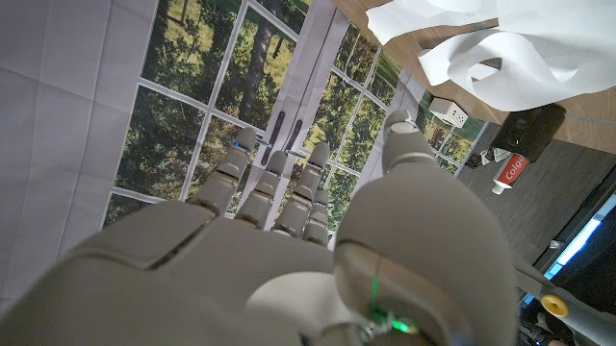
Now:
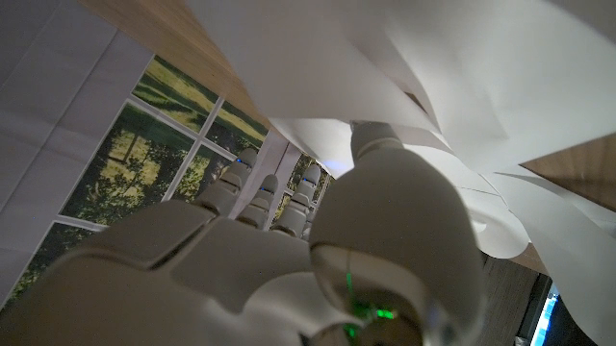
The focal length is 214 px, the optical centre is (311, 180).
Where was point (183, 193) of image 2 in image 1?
[237, 64]
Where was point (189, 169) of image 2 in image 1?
[239, 36]
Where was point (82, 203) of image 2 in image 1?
[155, 67]
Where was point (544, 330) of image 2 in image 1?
[587, 235]
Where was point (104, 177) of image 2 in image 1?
[168, 40]
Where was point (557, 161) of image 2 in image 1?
out of view
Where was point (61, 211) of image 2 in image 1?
[141, 74]
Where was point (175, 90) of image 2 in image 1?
out of view
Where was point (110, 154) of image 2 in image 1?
[168, 13]
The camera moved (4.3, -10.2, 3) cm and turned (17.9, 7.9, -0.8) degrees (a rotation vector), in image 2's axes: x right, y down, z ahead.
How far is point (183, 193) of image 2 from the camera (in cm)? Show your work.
Same point in image 1: (237, 64)
Lens distortion: small, but non-square pixels can throw off triangulation
Depth by eye ≈ 41.3 cm
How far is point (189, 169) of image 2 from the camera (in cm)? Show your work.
Same point in image 1: (239, 36)
Lens distortion: small, but non-square pixels can throw off triangulation
Depth by eye ≈ 41.1 cm
